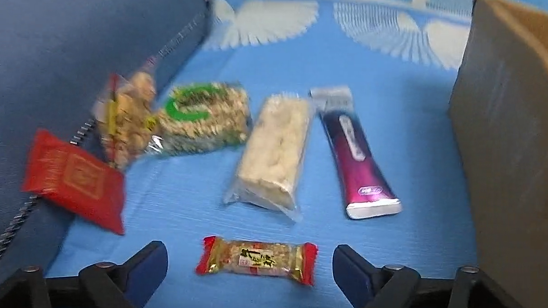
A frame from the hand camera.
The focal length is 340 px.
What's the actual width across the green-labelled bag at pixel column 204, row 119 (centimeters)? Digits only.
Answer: 7.8
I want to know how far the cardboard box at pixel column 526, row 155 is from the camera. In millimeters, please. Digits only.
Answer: 141
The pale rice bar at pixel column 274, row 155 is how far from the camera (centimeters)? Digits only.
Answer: 22.9
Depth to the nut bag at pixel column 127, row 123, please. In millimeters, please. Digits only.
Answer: 254
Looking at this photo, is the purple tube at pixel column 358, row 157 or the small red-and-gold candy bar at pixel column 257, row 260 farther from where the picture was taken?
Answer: purple tube
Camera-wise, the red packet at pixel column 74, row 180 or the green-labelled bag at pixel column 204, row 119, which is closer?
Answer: red packet
